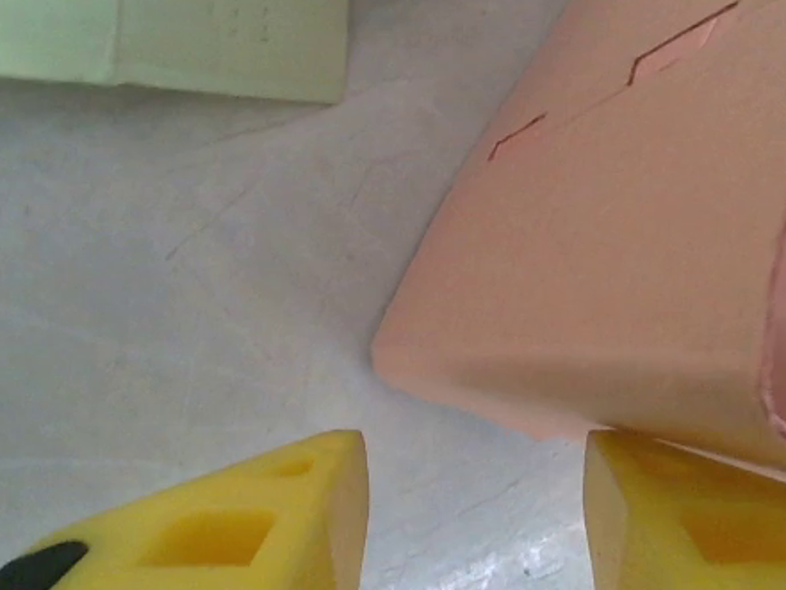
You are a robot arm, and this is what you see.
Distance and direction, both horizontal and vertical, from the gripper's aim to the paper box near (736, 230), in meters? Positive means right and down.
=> (0.022, -0.045)
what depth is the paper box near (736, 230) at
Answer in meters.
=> 0.059
